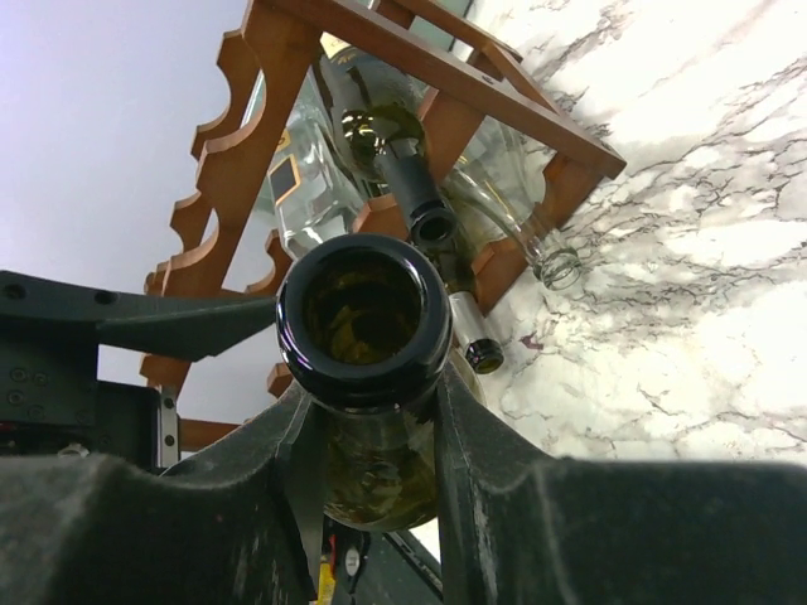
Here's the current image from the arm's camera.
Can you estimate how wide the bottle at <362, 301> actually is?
about 1.1 inches

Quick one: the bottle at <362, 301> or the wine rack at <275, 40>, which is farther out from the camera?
the wine rack

